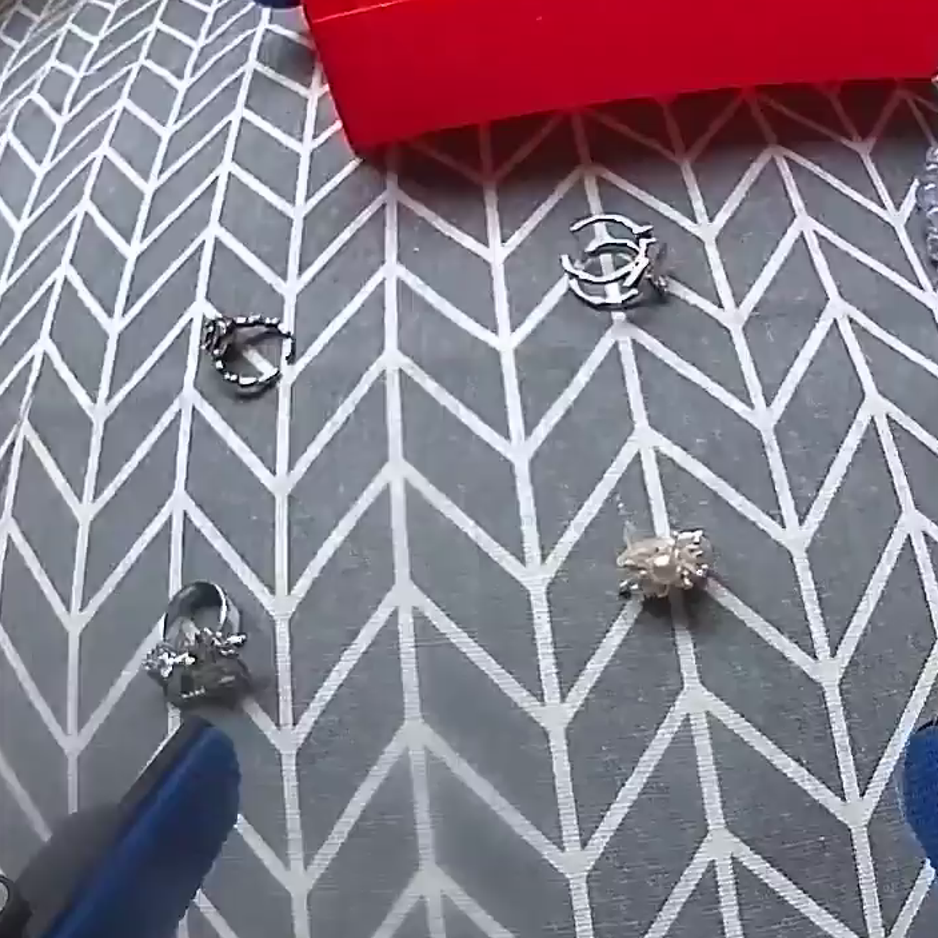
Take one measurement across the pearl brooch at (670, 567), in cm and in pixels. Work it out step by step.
Real size ≈ 1.8 cm
Endpoints: (620, 572), (710, 564)
Apparent size = √((710 - 620)² + (572 - 564)²) = 90 px
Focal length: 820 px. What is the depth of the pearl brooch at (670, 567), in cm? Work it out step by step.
Depth = focal length × real size / apparent size = 820 × 1.8 / 90 = 16.4 cm
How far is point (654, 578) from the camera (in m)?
0.161
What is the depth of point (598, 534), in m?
0.177
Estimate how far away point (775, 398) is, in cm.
18.9
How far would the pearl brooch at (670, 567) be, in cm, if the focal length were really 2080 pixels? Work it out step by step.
Depth = focal length × real size / apparent size = 2080 × 1.8 / 90 = 41.6 cm
